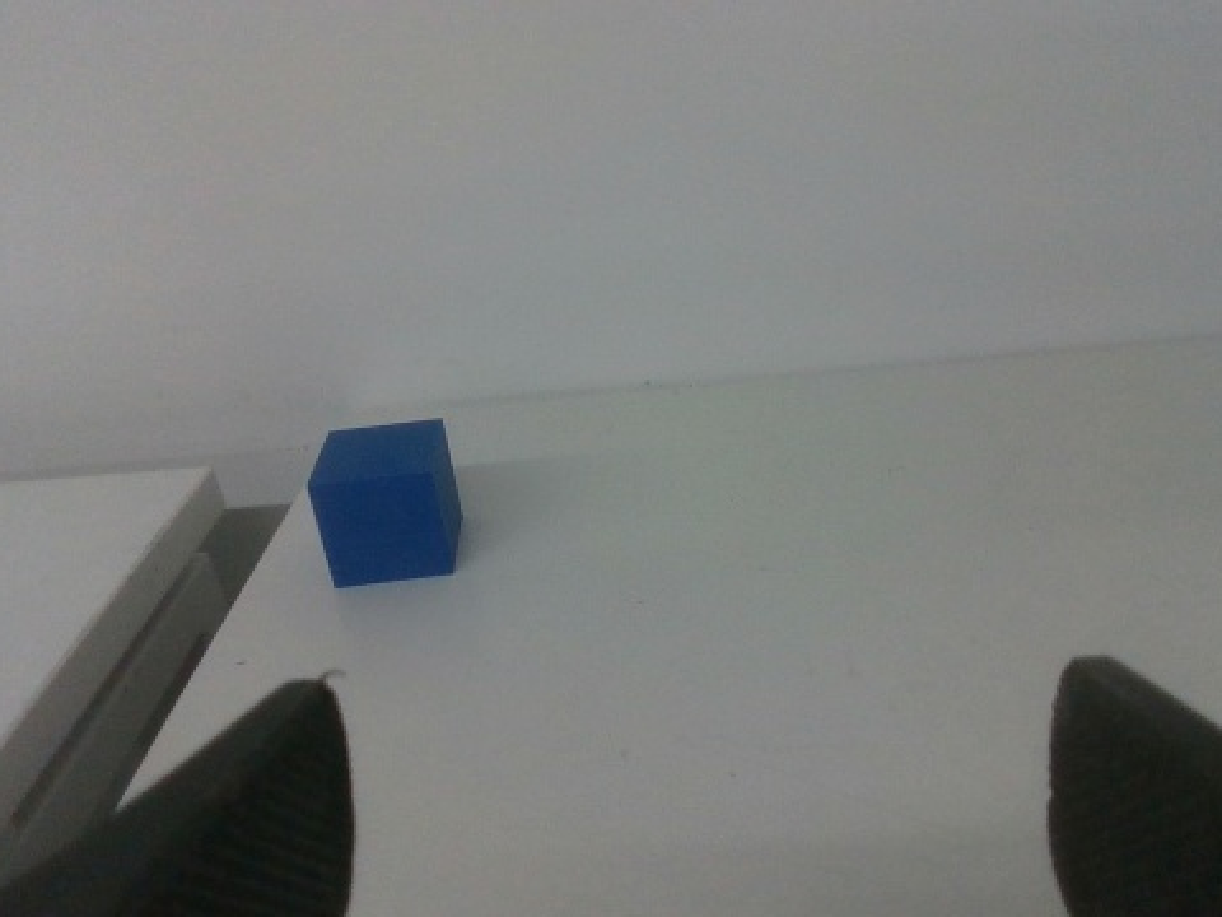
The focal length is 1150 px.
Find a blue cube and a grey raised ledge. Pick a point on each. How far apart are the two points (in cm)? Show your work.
Blue cube: at (388, 500), depth ≈ 46.7 cm
Grey raised ledge: at (90, 673), depth ≈ 46.1 cm
Offset in the image plane ≈ 13.5 cm
Depth offset = 46.7 − 46.1 = 0.6 cm
Straight-line distance = √(offset in the image plane² + depth offset²) = √(13.5² + 0.6²) = 13.5 cm
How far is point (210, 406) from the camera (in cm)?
64.7
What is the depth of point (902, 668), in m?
0.406
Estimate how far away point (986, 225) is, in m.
0.601
